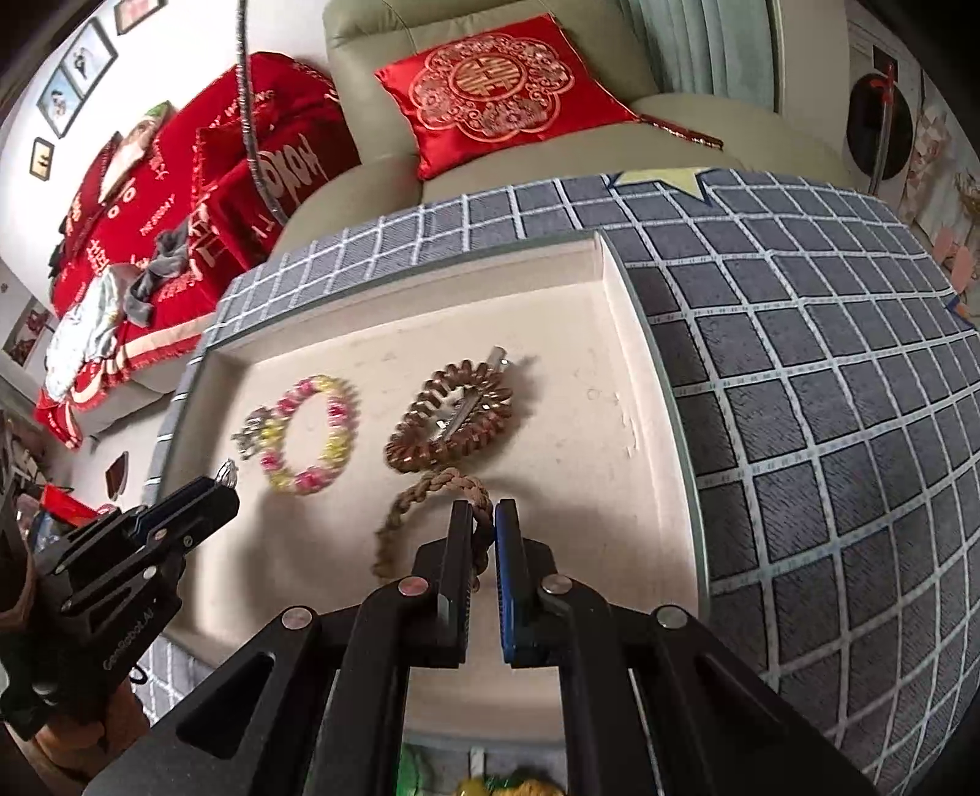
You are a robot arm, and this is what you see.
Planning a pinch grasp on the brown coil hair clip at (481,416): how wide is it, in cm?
3.9 cm
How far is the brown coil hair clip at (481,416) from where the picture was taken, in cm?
16.0 cm
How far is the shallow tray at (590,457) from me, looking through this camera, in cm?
14.9 cm
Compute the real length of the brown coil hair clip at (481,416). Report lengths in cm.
5.9 cm
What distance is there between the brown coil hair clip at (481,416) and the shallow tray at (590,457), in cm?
4.9 cm
